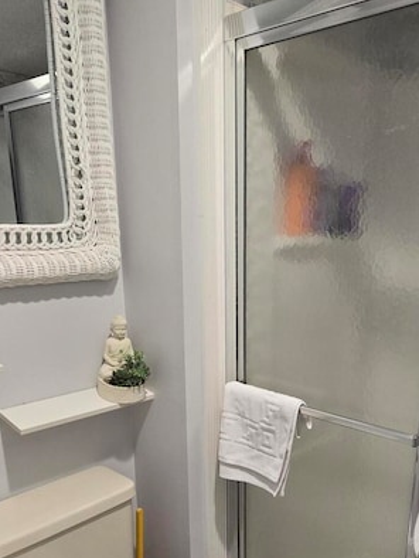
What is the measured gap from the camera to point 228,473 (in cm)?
146

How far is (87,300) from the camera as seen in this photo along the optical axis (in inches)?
60.8

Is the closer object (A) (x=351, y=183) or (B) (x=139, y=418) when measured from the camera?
(A) (x=351, y=183)

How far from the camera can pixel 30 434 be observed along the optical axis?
1.41 metres

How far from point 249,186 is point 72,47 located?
0.54 m

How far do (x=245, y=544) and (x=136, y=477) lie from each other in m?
0.41

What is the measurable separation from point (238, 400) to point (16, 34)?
104cm

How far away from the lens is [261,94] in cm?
148

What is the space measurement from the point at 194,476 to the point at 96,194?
31.9 inches

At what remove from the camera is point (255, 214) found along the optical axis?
1.51m

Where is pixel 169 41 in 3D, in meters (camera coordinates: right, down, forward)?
(-0.09, -0.53, 1.41)

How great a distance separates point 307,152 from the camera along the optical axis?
1.38 meters

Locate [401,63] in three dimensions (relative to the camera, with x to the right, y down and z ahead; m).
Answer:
(0.40, -0.43, 1.20)

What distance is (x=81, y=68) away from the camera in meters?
1.49

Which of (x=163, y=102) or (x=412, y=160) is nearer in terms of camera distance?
(x=412, y=160)

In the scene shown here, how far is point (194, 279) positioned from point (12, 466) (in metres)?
0.70

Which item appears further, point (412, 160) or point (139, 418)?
point (139, 418)

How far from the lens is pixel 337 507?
53.1 inches

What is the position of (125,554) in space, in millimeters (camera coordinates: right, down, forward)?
(-243, 789, 1430)

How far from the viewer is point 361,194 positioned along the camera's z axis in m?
1.27

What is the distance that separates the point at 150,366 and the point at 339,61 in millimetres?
895
